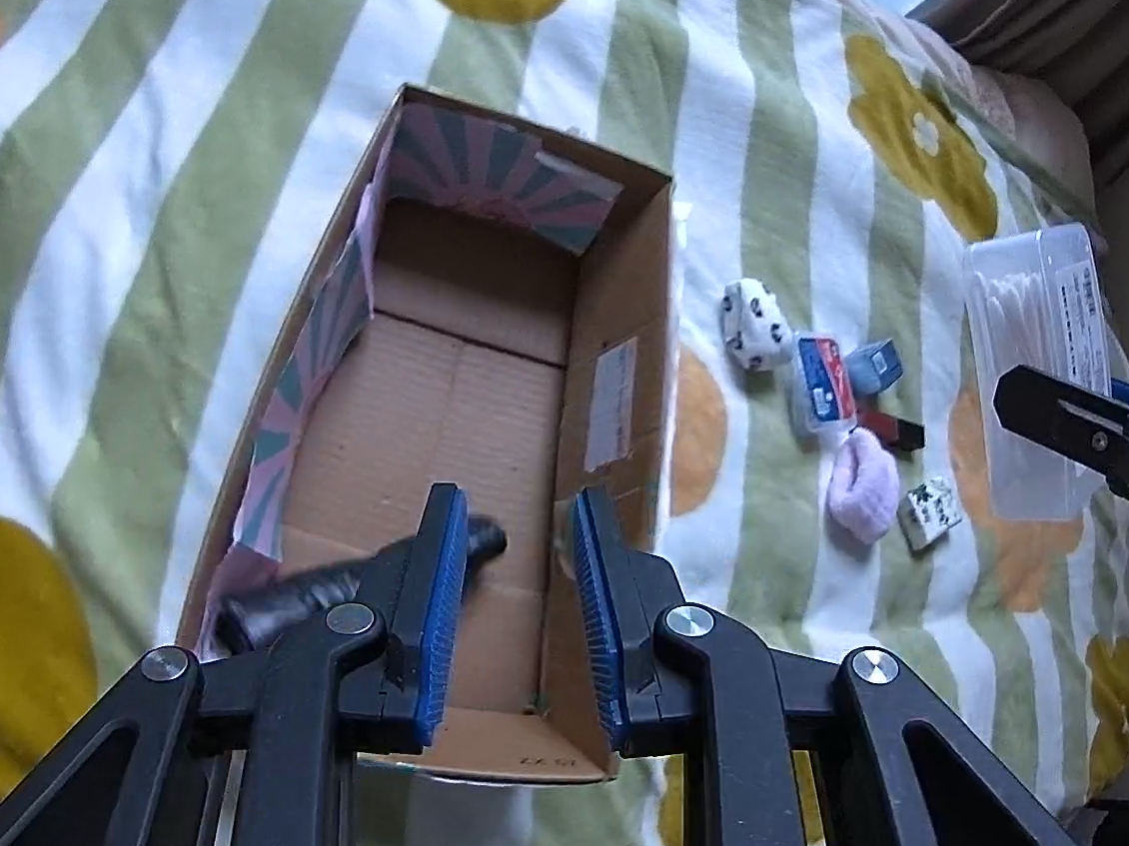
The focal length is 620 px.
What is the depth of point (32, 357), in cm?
26.6
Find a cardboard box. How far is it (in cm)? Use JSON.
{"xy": [478, 331], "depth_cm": 36.6}
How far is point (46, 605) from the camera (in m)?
0.22
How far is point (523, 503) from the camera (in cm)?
33.3
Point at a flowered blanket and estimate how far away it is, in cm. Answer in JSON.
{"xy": [33, 178], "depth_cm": 28.2}
